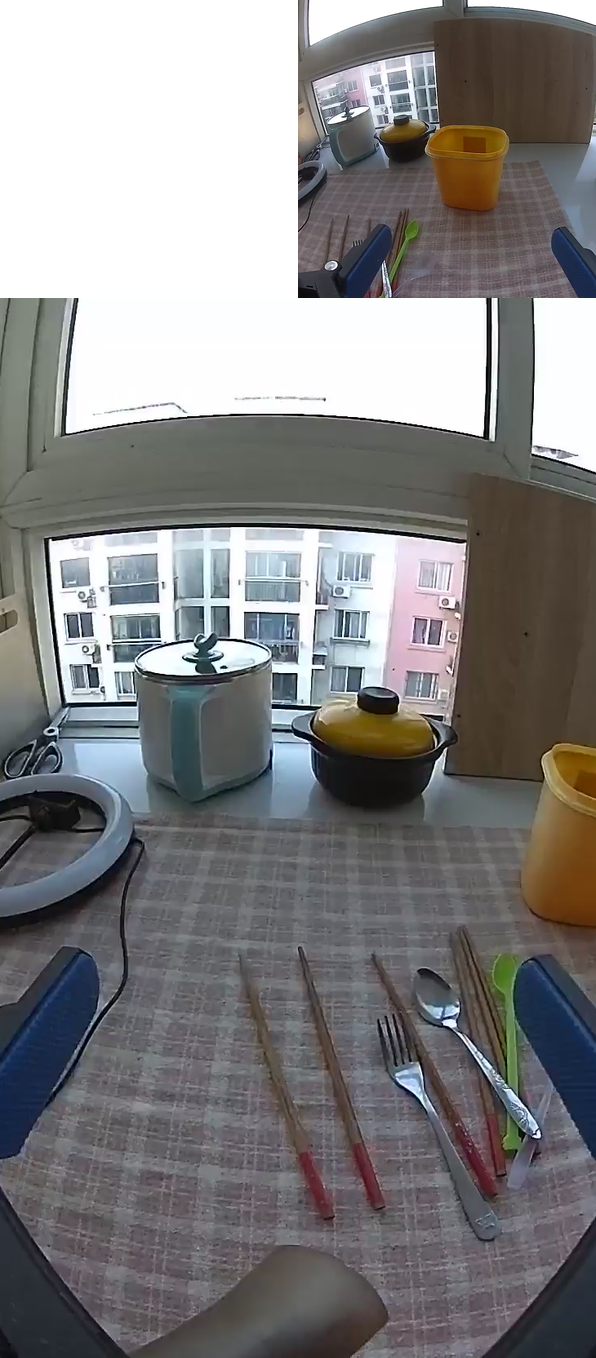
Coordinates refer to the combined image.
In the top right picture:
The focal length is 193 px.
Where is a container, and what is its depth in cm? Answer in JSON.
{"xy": [469, 171], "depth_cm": 32.5}
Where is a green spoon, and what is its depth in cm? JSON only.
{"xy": [406, 240], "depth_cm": 32.1}
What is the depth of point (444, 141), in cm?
40.0
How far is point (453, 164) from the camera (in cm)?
32.1
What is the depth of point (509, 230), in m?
0.346
